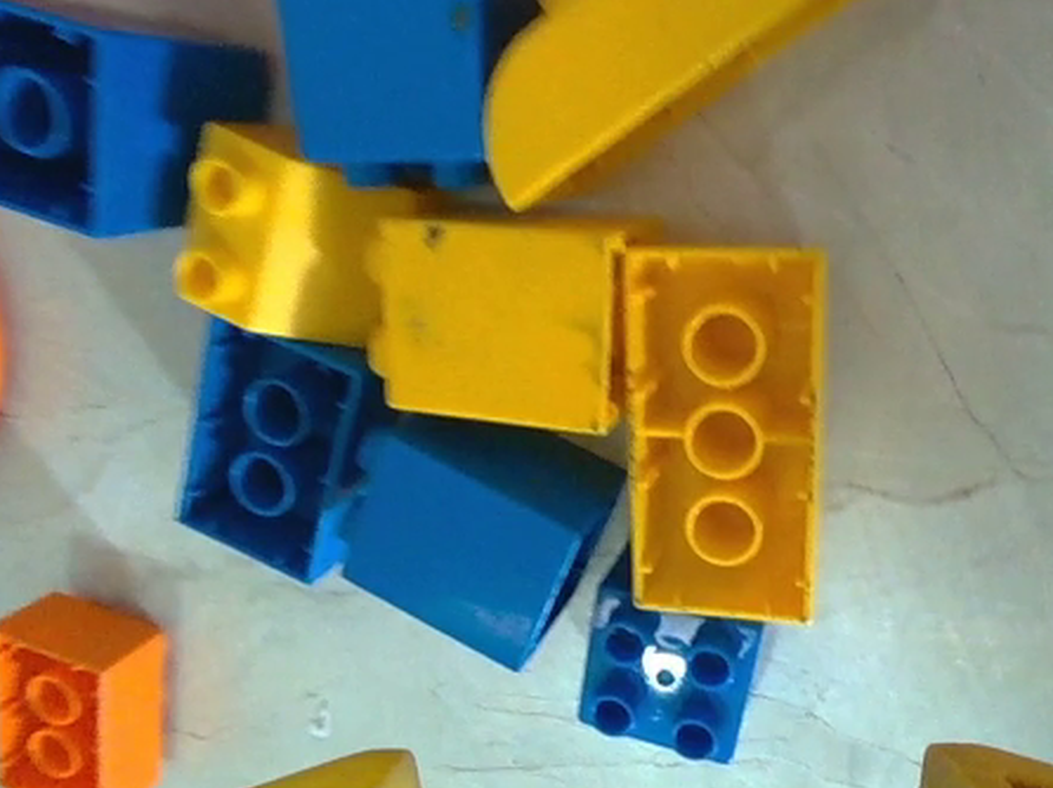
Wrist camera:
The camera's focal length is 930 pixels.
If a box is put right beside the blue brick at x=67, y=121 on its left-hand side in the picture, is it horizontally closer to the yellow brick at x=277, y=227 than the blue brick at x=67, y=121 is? no
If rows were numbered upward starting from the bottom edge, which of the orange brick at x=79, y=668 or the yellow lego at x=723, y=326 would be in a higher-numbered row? the yellow lego
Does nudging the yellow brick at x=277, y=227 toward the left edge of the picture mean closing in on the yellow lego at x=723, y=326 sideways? no
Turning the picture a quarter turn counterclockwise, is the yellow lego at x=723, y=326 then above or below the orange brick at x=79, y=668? above
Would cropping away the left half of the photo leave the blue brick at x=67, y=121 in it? no
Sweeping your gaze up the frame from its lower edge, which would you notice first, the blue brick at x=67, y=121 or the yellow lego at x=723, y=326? the yellow lego
